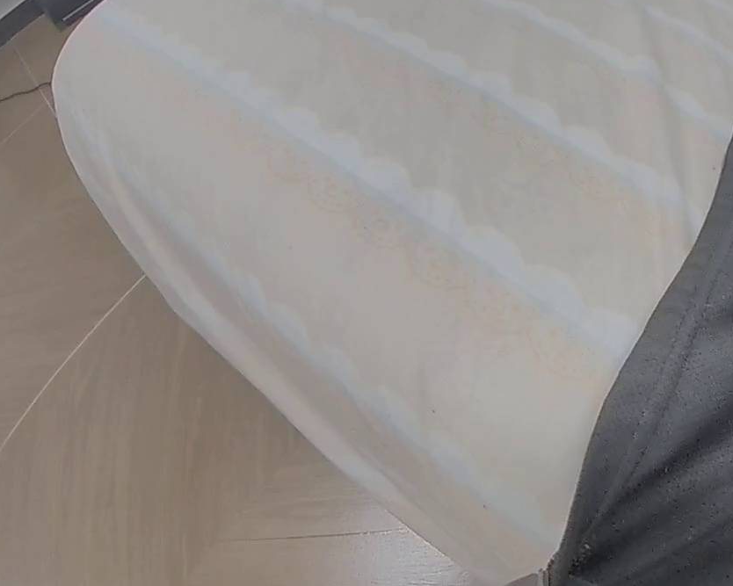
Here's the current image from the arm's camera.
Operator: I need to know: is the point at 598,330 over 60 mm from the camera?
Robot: Yes.
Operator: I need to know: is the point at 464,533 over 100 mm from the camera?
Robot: Yes.
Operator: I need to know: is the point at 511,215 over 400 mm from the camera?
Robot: No.
